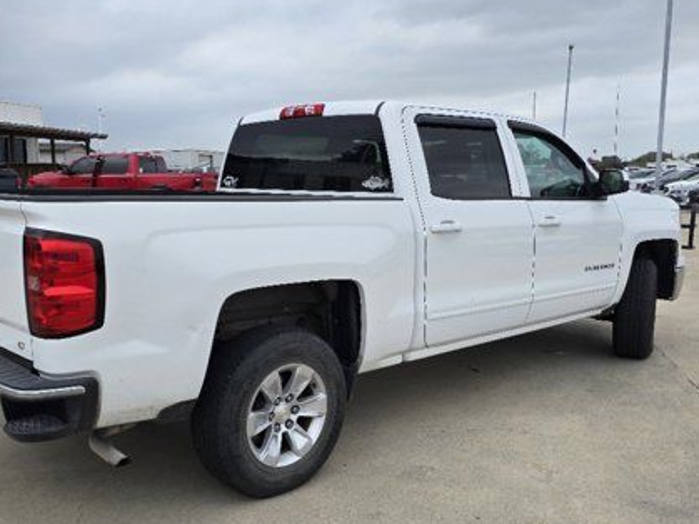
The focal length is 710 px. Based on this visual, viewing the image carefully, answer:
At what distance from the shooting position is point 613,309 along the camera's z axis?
566 cm

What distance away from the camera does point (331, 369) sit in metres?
3.34

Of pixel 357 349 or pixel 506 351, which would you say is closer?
pixel 357 349

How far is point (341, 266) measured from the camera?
336cm

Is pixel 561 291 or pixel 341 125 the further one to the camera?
pixel 561 291

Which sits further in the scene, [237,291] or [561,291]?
[561,291]

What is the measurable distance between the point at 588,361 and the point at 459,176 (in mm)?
2294

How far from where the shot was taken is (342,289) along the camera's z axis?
11.8ft

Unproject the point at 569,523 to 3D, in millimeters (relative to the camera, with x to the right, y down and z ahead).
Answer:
(946, 1126, 3106)

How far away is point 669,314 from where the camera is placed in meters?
7.70

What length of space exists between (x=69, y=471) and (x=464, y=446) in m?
2.09

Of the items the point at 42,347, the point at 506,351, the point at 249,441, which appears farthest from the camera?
the point at 506,351

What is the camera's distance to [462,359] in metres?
5.64

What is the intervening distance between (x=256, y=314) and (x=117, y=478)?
1.10 m

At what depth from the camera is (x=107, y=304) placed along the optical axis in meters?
2.56

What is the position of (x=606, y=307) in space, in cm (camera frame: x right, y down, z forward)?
(191, 34, 543)

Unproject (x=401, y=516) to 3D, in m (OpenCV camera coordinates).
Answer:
(0.23, 1.12, 3.13)

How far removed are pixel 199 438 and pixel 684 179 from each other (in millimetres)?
33626

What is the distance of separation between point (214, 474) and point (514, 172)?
2638 millimetres

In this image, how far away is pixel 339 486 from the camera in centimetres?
341

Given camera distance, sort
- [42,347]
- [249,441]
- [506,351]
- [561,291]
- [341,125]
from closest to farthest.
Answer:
[42,347] → [249,441] → [341,125] → [561,291] → [506,351]

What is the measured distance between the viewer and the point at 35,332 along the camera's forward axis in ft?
8.27

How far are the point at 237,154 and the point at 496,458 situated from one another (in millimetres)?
2559
